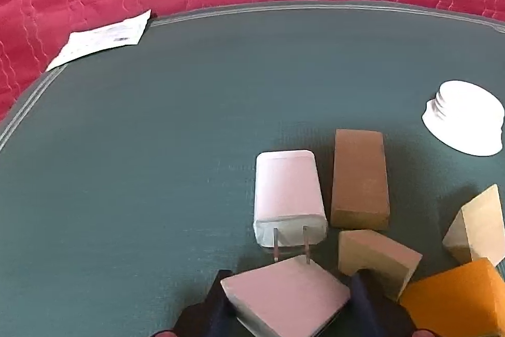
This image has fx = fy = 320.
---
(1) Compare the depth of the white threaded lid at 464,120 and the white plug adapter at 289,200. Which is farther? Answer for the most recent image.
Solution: white threaded lid
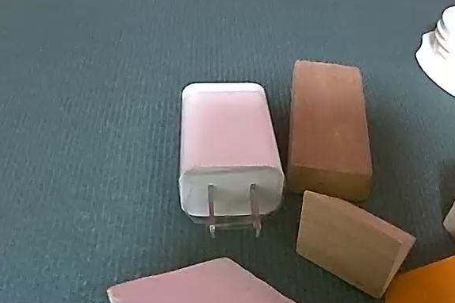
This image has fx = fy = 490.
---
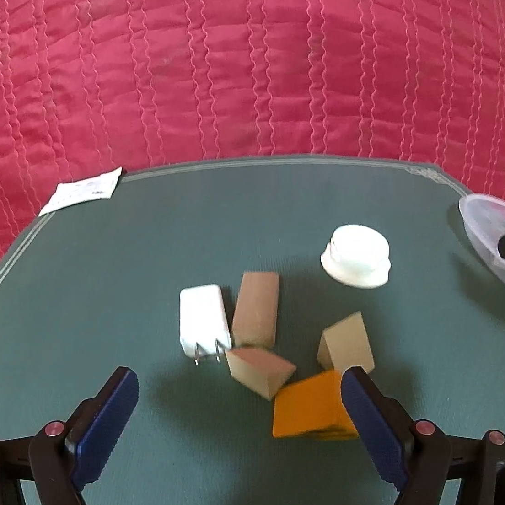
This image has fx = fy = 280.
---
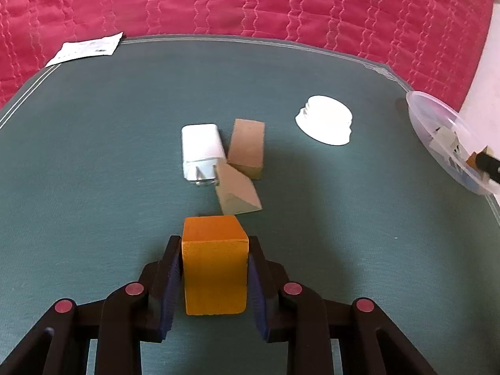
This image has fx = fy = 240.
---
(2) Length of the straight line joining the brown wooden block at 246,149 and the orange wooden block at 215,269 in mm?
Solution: 108
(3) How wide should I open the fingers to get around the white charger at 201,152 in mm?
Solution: 30
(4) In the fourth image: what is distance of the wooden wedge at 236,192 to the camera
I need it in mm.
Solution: 153
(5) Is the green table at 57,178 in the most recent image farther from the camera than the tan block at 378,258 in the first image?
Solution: yes
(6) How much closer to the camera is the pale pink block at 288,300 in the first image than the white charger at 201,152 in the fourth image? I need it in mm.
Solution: 68
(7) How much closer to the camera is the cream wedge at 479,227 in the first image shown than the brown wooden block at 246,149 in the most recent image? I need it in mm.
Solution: 61
